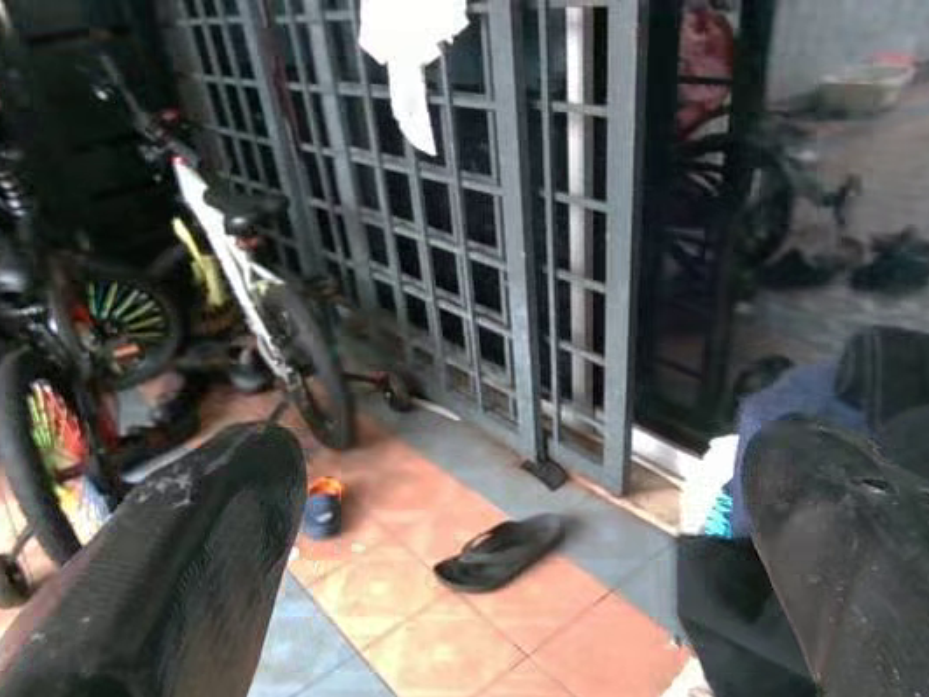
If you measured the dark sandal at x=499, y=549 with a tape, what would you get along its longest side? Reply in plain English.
23.4 cm or so.

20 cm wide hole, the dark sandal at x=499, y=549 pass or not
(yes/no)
yes

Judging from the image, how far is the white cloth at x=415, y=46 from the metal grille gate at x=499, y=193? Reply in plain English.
Around 26.9 cm.

